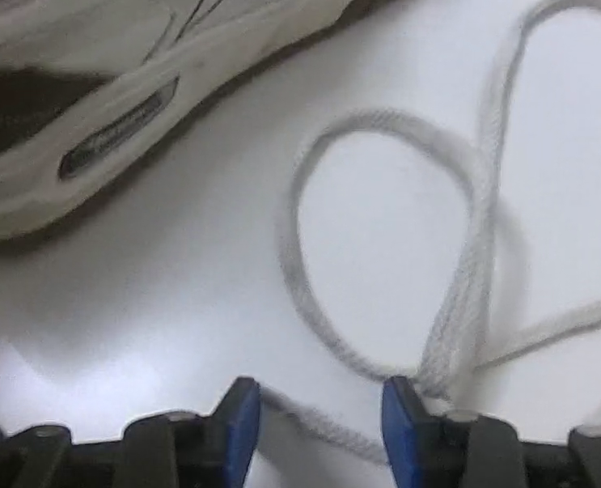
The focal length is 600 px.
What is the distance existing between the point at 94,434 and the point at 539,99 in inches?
7.71

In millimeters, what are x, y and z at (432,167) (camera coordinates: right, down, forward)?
(45, -26, 203)

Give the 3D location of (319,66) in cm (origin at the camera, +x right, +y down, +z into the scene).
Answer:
(0.7, -6.7, 22.2)

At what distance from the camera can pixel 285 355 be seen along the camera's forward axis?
18.5 centimetres

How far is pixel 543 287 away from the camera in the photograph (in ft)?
0.605

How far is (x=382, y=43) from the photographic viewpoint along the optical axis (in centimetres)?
22.3

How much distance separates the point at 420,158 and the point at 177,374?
4.27 inches

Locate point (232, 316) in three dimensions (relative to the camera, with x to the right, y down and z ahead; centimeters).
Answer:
(-2.2, 2.3, 19.0)

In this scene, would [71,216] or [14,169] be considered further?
[71,216]

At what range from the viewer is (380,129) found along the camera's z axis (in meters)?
0.210

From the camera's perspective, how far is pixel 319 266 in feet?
0.636

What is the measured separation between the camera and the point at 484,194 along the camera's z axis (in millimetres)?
197

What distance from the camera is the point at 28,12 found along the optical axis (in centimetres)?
13.7

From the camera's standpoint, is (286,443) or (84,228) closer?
(286,443)

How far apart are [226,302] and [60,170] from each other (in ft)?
0.224

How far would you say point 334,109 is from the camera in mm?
214

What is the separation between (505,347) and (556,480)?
3.93 inches

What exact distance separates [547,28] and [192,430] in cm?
21.0

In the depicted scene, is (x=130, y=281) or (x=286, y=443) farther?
(x=130, y=281)

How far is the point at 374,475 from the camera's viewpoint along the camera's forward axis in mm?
170

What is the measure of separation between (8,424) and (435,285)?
0.151 meters
